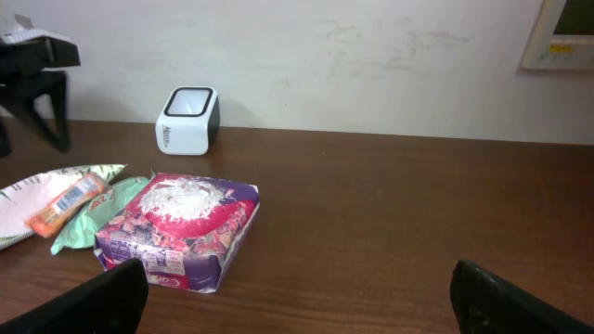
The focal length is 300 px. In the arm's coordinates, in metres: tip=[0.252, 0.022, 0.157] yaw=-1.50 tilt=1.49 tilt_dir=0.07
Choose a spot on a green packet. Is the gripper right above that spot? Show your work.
Green packet: at (102, 208)
Spot straight below the gripper: below the picture
Error right in the picture ≈ -0.214 m
Error up in the picture ≈ 0.198 m
Picture right, in the arm's axes = (cos(yaw), sin(yaw)) = (cos(-1.50), sin(-1.50)) = (0.071, -0.997)
Picture up, in the arm's axes = (-sin(yaw), cos(yaw)) = (0.997, 0.071)
Move = error right · picture right + error up · picture up = -0.214 · (0.071, -0.997) + 0.198 · (0.997, 0.071) = (0.182, 0.227) m
New position = tip + move = (0.252, 0.022) + (0.182, 0.227) = (0.434, 0.249) m
Distance to move = √(0.182² + 0.227²) = 0.291 m
Lined up (within 0.02 m)? 0.291 ≥ 0.02, so no
